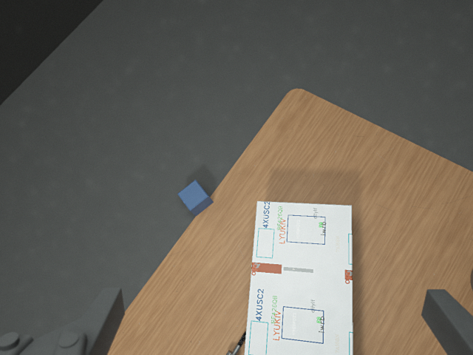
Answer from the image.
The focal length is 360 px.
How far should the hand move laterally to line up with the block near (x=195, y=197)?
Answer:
0.07 meters to the left
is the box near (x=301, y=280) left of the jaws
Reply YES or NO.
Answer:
NO
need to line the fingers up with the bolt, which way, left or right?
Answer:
left
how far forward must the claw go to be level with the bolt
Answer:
0.21 meters
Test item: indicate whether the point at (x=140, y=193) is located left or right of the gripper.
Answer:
left
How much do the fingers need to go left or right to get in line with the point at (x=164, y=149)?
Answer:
0.12 meters to the left
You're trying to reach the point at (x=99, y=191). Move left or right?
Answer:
left
